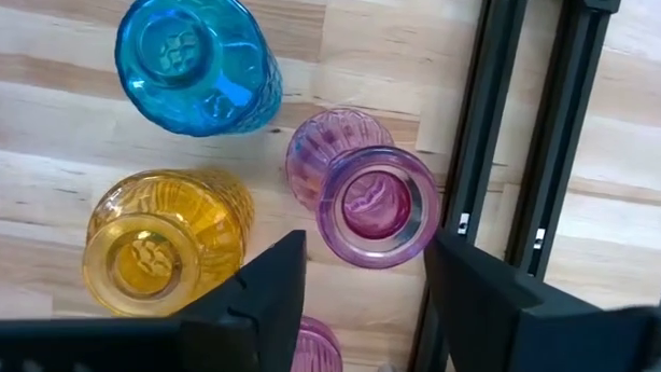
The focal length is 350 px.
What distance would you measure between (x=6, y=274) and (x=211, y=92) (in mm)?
225

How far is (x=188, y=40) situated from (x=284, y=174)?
12.5 centimetres

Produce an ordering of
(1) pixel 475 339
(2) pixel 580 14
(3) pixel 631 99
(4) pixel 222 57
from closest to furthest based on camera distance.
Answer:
1. (1) pixel 475 339
2. (4) pixel 222 57
3. (2) pixel 580 14
4. (3) pixel 631 99

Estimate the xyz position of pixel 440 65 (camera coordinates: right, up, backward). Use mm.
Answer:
(75, 81, -234)

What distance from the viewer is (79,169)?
23.1cm

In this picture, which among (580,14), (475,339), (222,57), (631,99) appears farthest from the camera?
(631,99)

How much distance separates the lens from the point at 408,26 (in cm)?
22.9

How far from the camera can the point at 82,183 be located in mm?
233

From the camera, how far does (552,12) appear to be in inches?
9.16

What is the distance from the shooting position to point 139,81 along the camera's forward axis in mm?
133

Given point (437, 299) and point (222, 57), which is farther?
point (222, 57)

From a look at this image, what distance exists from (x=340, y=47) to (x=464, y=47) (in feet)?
0.275

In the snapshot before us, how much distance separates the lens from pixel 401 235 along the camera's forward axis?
99 mm

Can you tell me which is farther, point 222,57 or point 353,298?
point 353,298

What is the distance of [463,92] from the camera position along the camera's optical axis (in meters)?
0.238

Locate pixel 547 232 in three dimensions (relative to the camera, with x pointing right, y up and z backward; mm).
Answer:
(149, -32, -237)

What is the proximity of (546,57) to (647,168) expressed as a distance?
0.116 m

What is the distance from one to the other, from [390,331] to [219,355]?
0.244m

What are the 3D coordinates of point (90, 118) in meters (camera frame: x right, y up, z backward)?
(-0.156, 0.044, -0.226)

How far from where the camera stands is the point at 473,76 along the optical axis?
0.754ft

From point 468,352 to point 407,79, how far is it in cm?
19.2

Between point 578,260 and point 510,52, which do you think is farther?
point 578,260

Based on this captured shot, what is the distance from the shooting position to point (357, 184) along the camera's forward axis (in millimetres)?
100
